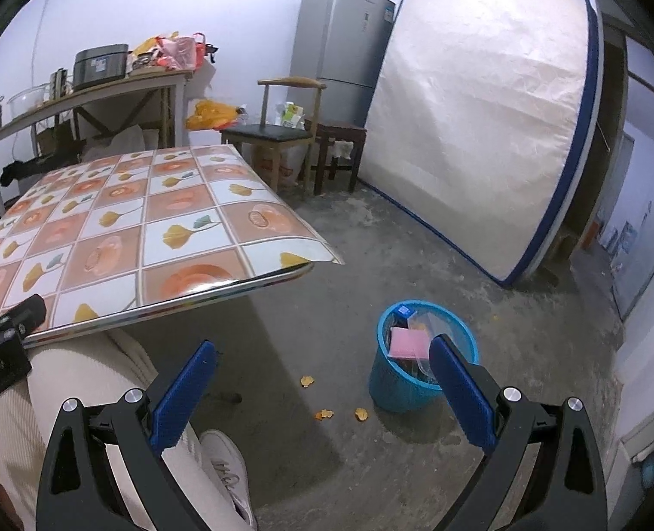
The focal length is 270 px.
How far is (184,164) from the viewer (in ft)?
1.50

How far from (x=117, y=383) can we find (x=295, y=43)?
2628 mm

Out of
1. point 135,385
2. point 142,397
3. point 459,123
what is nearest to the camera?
point 142,397

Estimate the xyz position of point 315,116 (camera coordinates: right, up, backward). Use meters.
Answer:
(-0.057, 0.794, -1.253)

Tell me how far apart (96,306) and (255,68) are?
8.135 feet

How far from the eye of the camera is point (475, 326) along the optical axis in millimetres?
900

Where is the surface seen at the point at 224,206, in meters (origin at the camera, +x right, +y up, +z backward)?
(-0.130, 0.076, -0.316)

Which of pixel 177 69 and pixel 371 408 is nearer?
pixel 371 408

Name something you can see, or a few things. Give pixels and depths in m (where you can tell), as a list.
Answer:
- floor (431, 250): 1.317 m
- table (122, 237): 0.238 m
- upright mattress (483, 125): 1.076 m
- shelf (87, 95)
- blue bin (410, 370): 0.496 m
- fridge (337, 48): 1.468 m

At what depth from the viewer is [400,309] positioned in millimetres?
599

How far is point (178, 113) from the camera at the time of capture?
832 mm

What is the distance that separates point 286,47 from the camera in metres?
1.78

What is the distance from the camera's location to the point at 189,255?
9.03 inches

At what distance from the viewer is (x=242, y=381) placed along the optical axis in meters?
0.62

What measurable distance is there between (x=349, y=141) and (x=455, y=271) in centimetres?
97.7

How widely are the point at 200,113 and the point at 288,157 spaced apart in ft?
3.18

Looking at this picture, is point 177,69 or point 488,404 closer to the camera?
point 488,404

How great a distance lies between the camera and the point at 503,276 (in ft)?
3.69
